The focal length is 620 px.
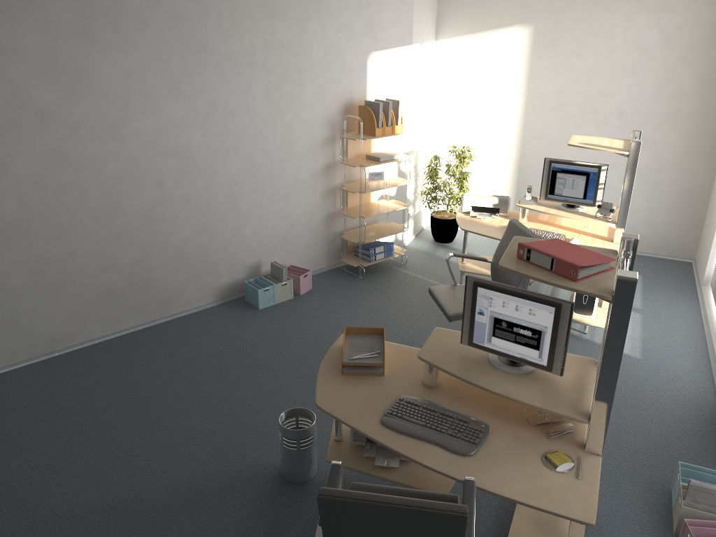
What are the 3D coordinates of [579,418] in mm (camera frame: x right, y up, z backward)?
(945, -640, -2647)

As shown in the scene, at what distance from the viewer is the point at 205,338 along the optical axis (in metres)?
5.05

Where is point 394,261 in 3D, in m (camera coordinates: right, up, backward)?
(0.38, 0.07, -6.56)

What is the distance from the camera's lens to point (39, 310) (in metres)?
4.62

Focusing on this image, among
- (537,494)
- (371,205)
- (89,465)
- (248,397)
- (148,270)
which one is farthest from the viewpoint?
(371,205)

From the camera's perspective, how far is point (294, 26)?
5.26 m

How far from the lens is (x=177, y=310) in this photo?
5377mm

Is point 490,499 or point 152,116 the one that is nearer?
point 490,499

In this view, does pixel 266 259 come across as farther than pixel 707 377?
Yes

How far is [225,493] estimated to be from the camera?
3451 mm

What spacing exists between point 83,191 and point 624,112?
17.1 feet

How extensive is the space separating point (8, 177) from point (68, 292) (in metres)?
0.96

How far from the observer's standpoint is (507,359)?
9.85ft

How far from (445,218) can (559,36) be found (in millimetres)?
2201

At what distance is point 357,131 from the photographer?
19.9 ft

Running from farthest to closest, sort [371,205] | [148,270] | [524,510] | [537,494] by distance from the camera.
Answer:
[371,205] > [148,270] > [524,510] > [537,494]

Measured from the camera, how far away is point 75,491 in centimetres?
346

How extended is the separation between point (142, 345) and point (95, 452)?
1.28 metres

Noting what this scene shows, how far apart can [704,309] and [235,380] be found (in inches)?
163

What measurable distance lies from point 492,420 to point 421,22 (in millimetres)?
4726

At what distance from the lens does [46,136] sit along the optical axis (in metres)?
4.29

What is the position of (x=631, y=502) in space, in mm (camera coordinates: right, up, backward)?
(1501, -1285, -3408)

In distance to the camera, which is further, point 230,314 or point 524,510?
point 230,314
